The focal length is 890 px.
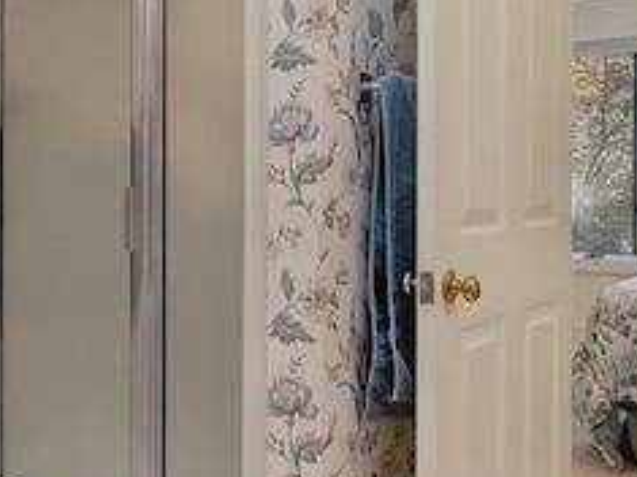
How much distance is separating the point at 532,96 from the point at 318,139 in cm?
63

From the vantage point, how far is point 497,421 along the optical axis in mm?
1990

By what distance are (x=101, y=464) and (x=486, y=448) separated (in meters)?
1.00

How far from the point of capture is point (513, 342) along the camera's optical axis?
2.06 m

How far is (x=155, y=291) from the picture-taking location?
2.22m

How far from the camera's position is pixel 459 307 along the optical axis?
1787 mm

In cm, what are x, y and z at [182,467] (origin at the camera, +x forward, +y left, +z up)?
(219, 34, -56)

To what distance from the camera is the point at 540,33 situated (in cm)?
218

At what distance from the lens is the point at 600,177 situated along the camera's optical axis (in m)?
6.30

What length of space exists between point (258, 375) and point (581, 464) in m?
2.43

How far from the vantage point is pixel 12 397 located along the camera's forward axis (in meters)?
2.53

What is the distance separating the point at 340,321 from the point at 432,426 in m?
0.25

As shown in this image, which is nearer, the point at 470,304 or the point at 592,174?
the point at 470,304

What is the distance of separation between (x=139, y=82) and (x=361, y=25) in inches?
26.6

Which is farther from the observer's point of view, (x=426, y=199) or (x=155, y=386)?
(x=155, y=386)

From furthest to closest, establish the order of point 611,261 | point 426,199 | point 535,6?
point 611,261, point 535,6, point 426,199

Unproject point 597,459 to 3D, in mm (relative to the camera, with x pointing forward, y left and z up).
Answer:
(4001, -1086, -894)

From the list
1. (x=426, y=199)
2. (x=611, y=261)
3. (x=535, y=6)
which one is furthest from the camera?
(x=611, y=261)

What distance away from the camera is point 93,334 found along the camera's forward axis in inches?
92.2

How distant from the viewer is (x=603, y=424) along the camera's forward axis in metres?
3.95

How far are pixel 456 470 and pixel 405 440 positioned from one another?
0.24m

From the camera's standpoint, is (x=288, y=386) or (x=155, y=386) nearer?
(x=288, y=386)

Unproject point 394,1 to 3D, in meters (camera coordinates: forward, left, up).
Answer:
(1.92, -0.14, 0.49)
